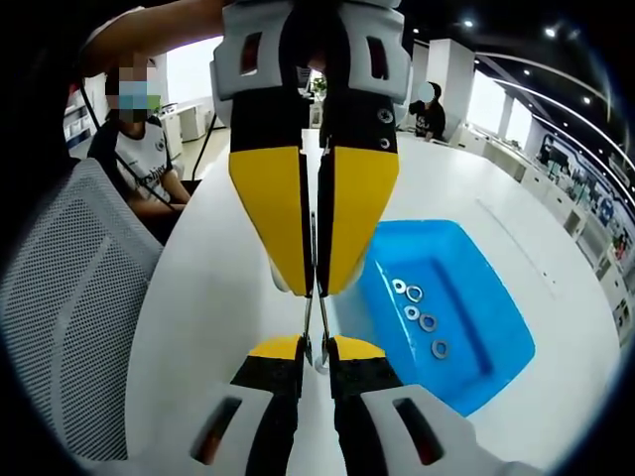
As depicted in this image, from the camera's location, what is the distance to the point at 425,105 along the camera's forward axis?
5.139 ft

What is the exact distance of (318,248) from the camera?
6.9 centimetres

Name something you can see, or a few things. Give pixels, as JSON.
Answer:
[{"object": "seated person", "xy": [139, 150]}]

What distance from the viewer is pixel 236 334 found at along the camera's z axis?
14.9 centimetres

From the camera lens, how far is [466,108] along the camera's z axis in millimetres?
2825

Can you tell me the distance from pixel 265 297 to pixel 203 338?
6.7 centimetres

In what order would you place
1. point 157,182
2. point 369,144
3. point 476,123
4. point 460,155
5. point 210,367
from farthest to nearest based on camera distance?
point 476,123 → point 460,155 → point 157,182 → point 210,367 → point 369,144

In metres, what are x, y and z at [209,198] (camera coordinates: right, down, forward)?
(-0.172, -0.068, 0.293)

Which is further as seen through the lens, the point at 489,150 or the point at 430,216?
the point at 489,150

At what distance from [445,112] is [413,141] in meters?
1.607

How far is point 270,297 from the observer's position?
0.586 feet

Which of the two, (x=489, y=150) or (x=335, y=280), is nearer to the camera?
(x=335, y=280)

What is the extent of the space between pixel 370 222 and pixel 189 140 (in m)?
4.387

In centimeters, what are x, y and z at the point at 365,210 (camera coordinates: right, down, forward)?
(1.4, -0.9, 6.1)

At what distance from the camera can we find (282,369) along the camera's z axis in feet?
0.232

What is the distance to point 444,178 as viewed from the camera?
426mm

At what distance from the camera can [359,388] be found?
0.060 metres

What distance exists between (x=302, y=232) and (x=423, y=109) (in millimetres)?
2285
